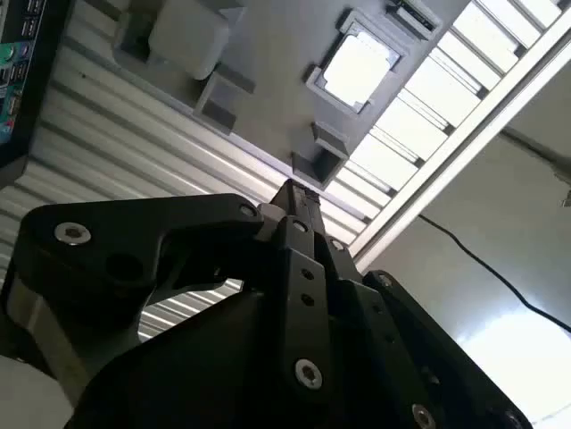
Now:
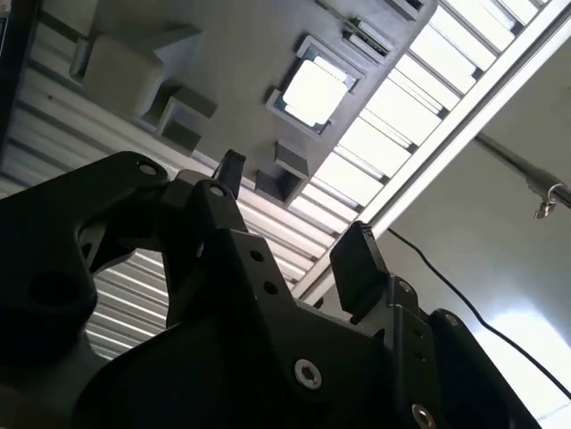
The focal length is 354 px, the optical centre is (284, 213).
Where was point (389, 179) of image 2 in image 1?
[424, 162]
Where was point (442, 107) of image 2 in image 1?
[482, 87]
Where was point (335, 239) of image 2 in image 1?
[366, 226]
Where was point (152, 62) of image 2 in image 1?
[223, 19]
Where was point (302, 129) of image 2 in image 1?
[341, 108]
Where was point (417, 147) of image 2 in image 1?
[454, 128]
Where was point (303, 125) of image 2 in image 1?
[343, 104]
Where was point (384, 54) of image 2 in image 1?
[431, 29]
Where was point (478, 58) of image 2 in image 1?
[522, 34]
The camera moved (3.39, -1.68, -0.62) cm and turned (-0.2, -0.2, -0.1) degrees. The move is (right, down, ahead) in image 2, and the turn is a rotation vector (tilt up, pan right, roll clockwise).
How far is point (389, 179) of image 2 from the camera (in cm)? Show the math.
Same point in image 1: (424, 162)
Lens distortion: small
With the camera's turn undone = (424, 162) rotated by (0.2, 0.2, 0.1) degrees = (426, 161)
Disparity in x = 426 − 389 = 37 px
Pixels from centre = 426 − 284 = 142 px
Depth = (focal length × move right − pixels from centre × move ahead) ÷ disparity = (354 × 3.39 − 142 × (-0.62)) ÷ 37 = (1200.06 − (-88.04)) ÷ 37 = 1288.1 ÷ 37 = 34.8 cm
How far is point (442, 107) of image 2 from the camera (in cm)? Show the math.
Same point in image 1: (482, 87)
Lens distortion: small
With the camera's turn undone = (482, 87) rotated by (0.2, 0.2, 0.1) degrees = (484, 86)
Disparity in x = 484 − 442 = 42 px
Pixels from centre = 484 − 284 = 200 px
Depth = (focal length × move right − pixels from centre × move ahead) ÷ disparity = (354 × 3.39 − 200 × (-0.62)) ÷ 42 = (1200.06 − (-124)) ÷ 42 = 1324.06 ÷ 42 = 31.5 cm
